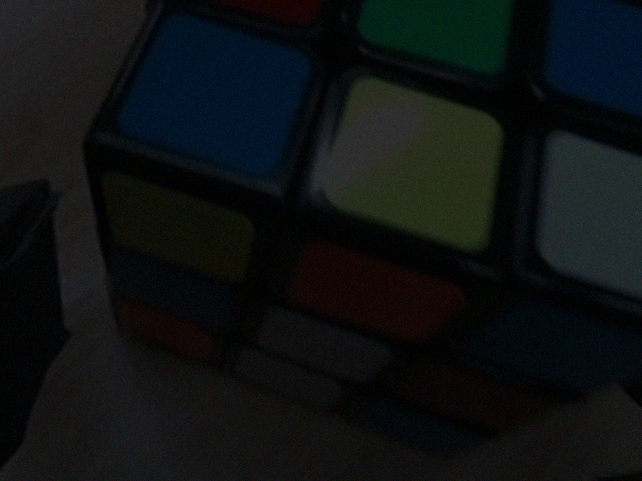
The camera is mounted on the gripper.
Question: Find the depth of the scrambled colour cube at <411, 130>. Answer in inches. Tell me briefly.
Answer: That's 2.5 in.

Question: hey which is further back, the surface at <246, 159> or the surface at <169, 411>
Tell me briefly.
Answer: The surface at <169, 411>, I'd say.

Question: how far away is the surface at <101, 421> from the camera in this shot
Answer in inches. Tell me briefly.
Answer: Looks like 4.1 in.

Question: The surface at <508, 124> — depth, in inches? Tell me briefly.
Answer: Depth: 2.6 in.

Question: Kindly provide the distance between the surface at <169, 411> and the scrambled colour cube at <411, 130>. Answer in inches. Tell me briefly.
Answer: About 2.5 in, straight-line.

